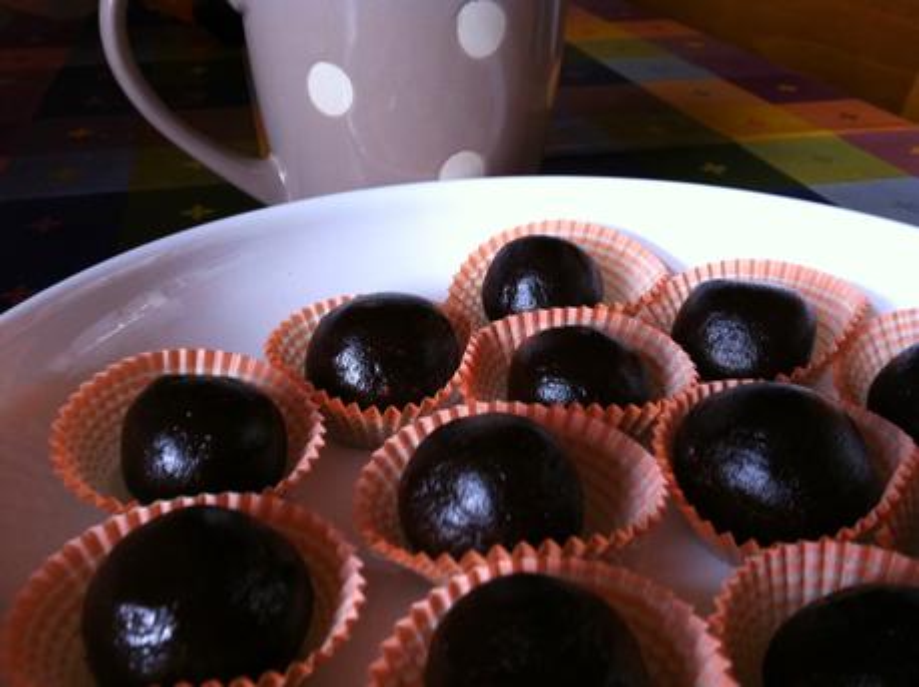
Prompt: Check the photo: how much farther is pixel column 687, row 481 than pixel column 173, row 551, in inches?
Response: Roughly 1.1 inches.

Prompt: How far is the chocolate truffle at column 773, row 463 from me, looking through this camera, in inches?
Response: Roughly 8.0 inches.

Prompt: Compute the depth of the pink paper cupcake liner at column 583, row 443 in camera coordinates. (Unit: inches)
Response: Roughly 8.5 inches.

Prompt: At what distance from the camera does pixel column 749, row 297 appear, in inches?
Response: Roughly 9.2 inches.

